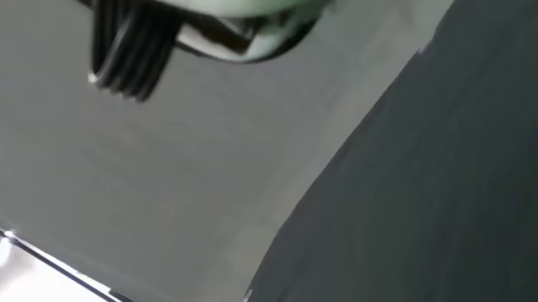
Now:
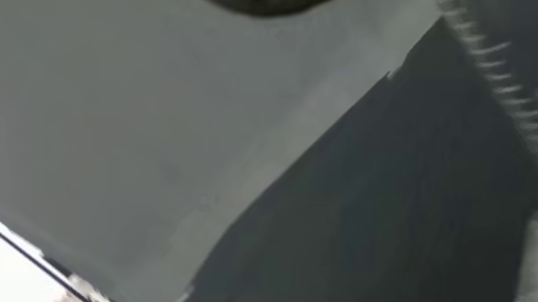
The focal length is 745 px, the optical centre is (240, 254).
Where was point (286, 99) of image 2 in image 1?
[325, 100]
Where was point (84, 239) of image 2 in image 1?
[146, 266]
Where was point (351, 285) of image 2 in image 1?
[398, 248]
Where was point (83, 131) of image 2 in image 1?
[131, 161]
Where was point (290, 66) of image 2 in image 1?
[324, 66]
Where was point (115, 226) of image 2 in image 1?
[173, 250]
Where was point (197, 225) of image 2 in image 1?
[253, 238]
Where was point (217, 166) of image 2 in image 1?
[265, 177]
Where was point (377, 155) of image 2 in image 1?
[413, 125]
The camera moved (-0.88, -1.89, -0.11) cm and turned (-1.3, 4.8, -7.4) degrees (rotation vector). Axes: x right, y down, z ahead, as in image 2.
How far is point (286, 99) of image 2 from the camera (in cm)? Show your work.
In image 1: (325, 100)
Lens distortion: small
Without the rotation = (325, 100) rotated by (1.3, -4.8, 7.4) degrees = (283, 92)
Shift in y = 92 - 99 = -7 px, too small to triangulate
Depth: about 180.6 cm
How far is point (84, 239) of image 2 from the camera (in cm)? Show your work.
In image 1: (146, 266)
Lens distortion: small
Without the rotation = (146, 266) rotated by (1.3, -4.8, 7.4) degrees = (82, 233)
Shift in y = 233 - 239 = -6 px, too small to triangulate
Depth: about 222.7 cm
